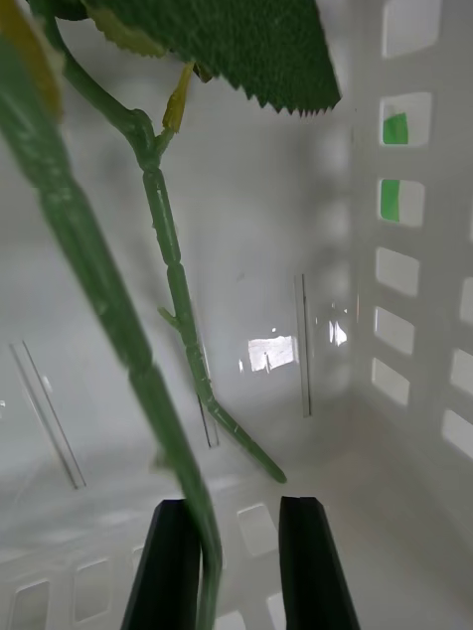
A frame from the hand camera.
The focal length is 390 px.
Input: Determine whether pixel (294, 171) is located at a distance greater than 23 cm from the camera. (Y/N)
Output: N
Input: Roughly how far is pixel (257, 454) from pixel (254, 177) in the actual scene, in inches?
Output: 4.8 in
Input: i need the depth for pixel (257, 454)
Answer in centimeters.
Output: 18.2 cm
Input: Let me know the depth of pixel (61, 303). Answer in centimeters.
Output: 12.9 cm
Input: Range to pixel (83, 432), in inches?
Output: 5.9 in
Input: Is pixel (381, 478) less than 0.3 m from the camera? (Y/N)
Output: Y
